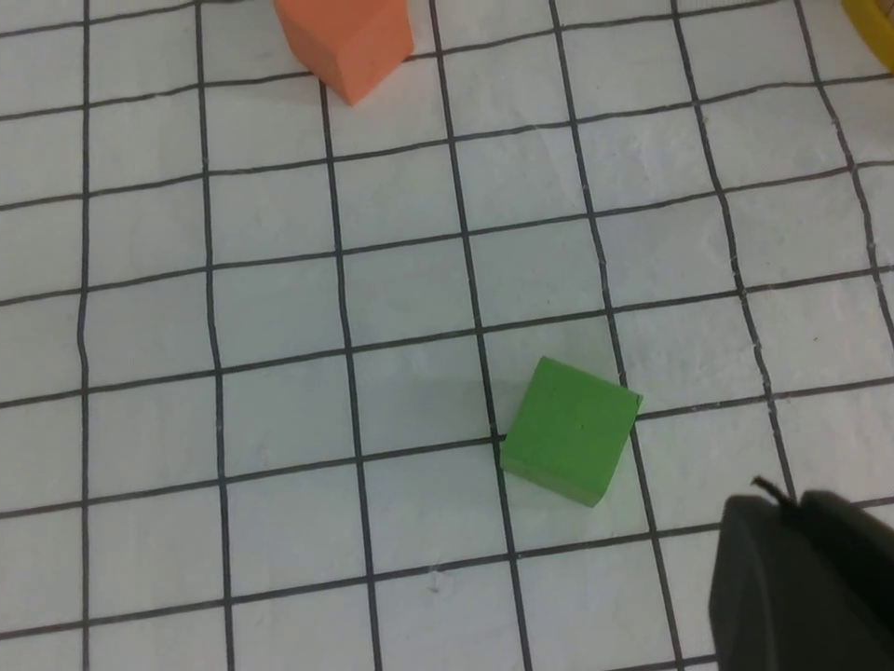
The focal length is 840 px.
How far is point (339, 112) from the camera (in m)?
0.338
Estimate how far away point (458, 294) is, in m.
0.313
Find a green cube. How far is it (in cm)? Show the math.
Pixel: (570, 430)
Edges: (518, 408), (621, 454)
Size in pixels = sqrt((621 - 518)**2 + (454 - 408)**2) = 113 px
Actual size ~ 3.5 cm
Distance from the camera = focal length * actual size / size in pixels = 840 * 3.5 / 113 = 26.0 cm
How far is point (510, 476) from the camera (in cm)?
29.1
